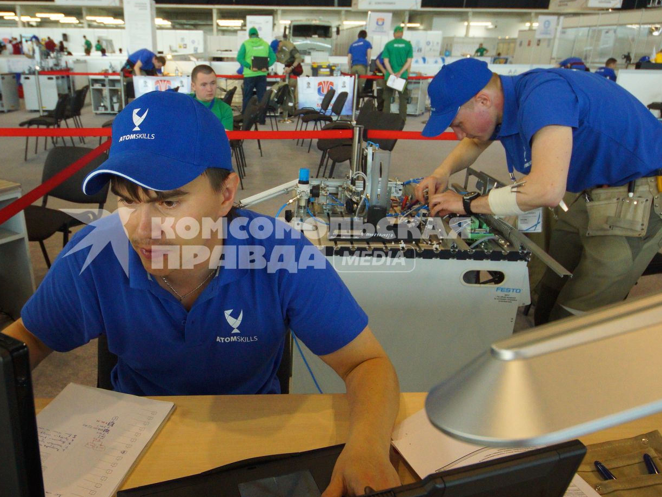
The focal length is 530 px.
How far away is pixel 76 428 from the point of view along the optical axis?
917 mm

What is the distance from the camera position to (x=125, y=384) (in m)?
1.15

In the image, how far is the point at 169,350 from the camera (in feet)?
3.53

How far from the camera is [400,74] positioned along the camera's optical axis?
8897mm

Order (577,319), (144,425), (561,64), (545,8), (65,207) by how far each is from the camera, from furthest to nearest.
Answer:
(545,8) > (561,64) > (65,207) > (144,425) > (577,319)

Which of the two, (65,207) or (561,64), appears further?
(561,64)

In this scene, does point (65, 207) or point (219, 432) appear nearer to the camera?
point (219, 432)

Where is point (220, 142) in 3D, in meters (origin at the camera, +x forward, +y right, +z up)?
(0.95, -0.20, 0.19)

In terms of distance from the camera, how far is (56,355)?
2358mm

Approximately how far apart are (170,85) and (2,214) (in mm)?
6047

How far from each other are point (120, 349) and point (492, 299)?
135 cm

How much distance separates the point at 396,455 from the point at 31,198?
6.27 ft

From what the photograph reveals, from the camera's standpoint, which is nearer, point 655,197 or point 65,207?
point 655,197

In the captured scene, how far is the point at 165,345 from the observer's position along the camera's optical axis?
107 cm

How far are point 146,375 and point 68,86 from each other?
9951mm

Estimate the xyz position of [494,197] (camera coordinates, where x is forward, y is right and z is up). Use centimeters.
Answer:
(178, 52, 17)

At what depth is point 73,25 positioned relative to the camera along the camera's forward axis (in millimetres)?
16271

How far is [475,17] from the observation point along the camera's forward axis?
54.7ft

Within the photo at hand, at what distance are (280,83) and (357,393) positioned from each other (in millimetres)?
9016

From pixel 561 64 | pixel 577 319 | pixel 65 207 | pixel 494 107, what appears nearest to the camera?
pixel 577 319

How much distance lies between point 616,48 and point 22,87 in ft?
43.5

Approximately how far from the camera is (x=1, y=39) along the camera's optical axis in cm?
1168

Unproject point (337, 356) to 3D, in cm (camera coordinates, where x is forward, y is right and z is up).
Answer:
(110, 1, -22)
